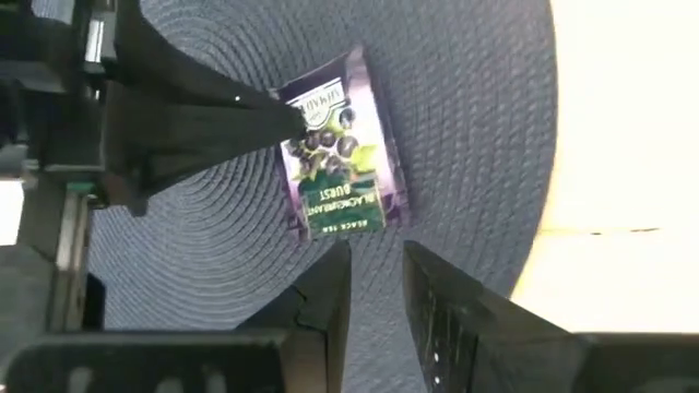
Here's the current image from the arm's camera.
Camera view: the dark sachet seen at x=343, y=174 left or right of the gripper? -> left
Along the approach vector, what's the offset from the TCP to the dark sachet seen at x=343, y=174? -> 5.5 cm
